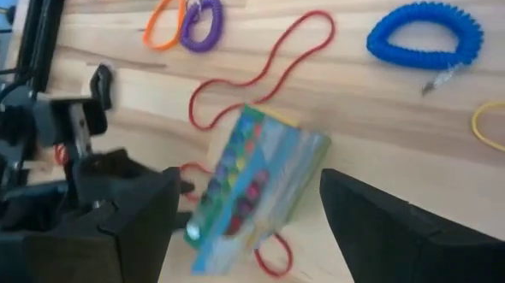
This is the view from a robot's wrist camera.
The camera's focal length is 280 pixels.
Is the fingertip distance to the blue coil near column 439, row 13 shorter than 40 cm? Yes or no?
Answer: Yes.
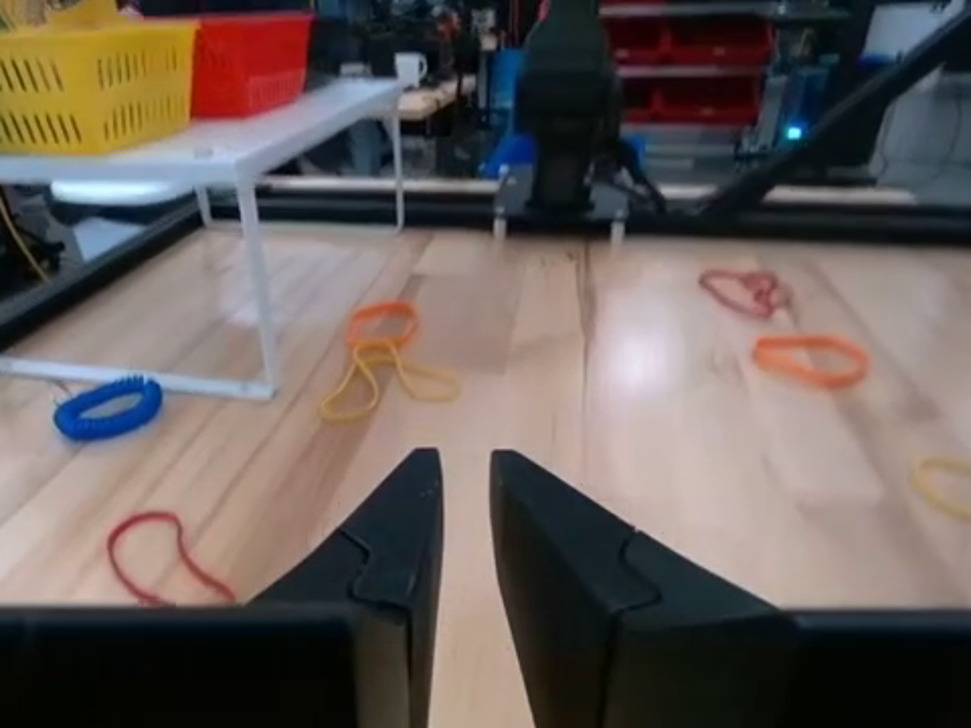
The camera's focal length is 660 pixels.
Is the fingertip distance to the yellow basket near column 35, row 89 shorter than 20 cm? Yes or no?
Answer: No.
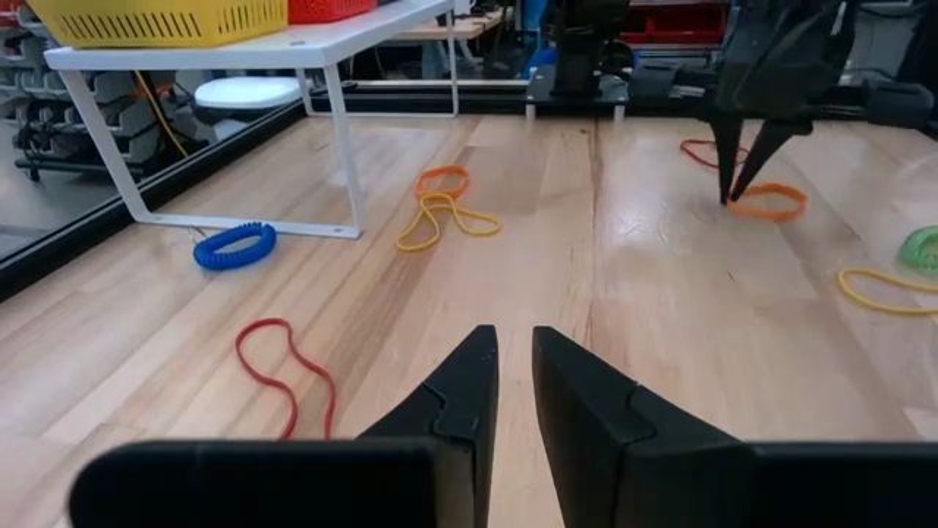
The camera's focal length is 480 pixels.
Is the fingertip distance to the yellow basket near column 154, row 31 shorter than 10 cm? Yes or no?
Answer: No.
